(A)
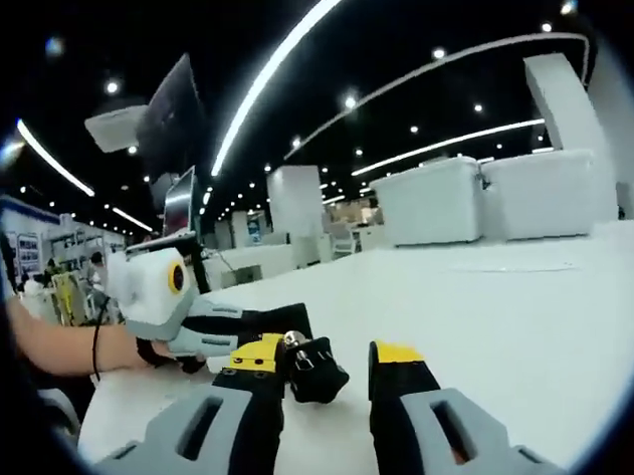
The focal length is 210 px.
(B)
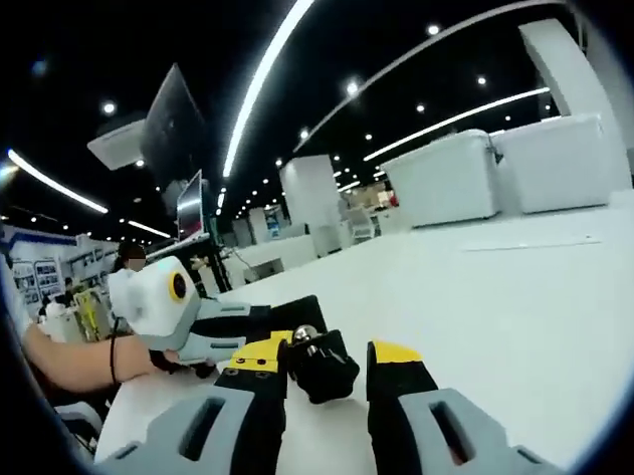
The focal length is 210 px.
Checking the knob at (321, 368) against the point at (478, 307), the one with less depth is the knob at (321, 368).
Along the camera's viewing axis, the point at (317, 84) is 2.5 m out.
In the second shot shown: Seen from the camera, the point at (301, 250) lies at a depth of 2.2 m.
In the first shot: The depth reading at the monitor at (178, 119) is 0.6 m.
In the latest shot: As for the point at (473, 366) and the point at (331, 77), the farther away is the point at (331, 77).
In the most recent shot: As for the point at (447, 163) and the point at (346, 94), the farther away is the point at (346, 94).
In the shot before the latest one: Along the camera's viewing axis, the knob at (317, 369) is 0.1 m out.
